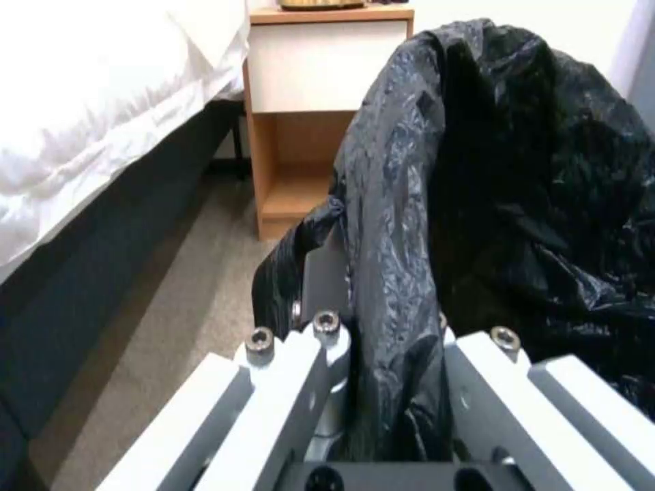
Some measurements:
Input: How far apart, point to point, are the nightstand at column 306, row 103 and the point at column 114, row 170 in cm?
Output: 49.2 cm
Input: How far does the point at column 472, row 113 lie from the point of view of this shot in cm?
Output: 16.0 cm
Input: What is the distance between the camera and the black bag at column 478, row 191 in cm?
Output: 18.7 cm
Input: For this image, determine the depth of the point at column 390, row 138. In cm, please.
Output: 10.9 cm
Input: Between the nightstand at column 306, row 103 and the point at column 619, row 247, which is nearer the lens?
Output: the point at column 619, row 247
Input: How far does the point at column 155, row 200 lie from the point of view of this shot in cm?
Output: 56.9 cm
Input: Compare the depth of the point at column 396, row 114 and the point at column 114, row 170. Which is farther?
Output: the point at column 114, row 170
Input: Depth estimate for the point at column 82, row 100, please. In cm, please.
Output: 33.1 cm
